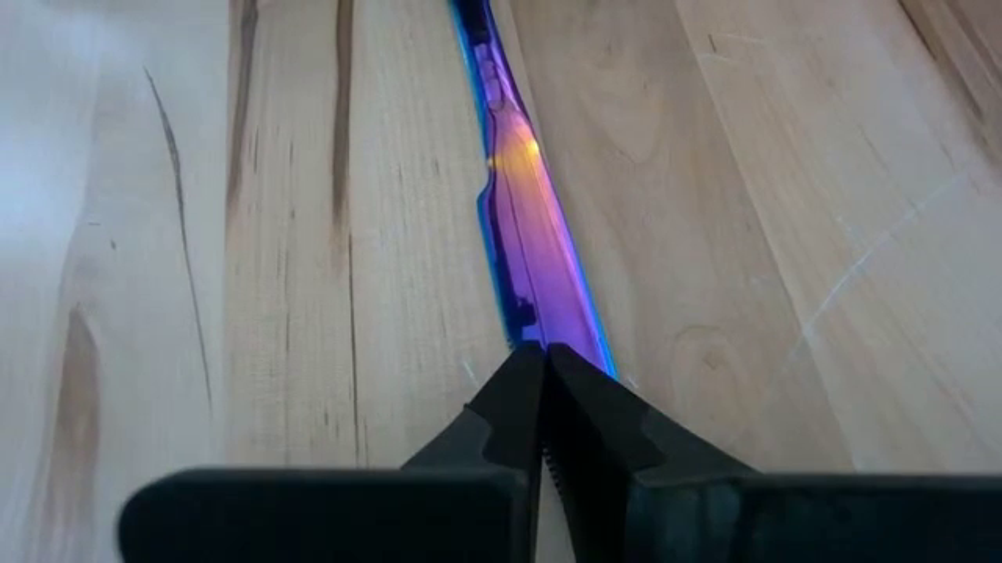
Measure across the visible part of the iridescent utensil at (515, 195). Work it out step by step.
Real span ~ 1.8 cm
Edges: (478, 208), (550, 183)
Apparent span = sqrt((550 - 478)**2 + (208 - 183)**2) = 76 px
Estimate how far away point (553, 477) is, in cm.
10.2
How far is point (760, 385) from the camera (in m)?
0.103
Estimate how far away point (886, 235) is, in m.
0.109
